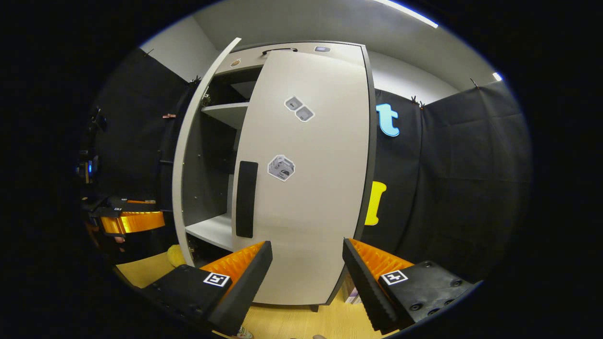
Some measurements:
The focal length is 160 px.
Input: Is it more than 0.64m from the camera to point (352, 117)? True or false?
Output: false
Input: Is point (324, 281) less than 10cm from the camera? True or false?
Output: false
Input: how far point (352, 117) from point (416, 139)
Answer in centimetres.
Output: 87.7
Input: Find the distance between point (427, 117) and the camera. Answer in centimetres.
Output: 75.9
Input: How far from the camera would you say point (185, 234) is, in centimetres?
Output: 33.4
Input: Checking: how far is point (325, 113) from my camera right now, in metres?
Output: 0.278
